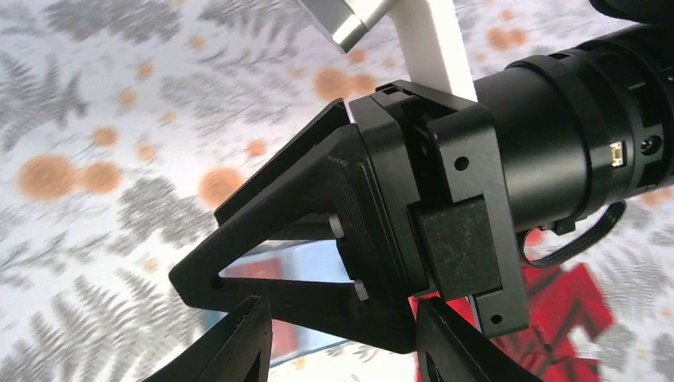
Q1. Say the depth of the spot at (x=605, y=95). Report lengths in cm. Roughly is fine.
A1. 10 centimeters

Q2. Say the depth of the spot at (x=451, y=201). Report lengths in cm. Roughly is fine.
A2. 8 centimeters

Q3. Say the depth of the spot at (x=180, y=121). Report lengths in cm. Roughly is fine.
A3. 34 centimeters

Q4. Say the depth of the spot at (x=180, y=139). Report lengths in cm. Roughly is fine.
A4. 34 centimeters

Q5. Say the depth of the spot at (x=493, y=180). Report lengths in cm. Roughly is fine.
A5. 8 centimeters

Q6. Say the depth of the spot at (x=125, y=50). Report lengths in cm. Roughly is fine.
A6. 34 centimeters

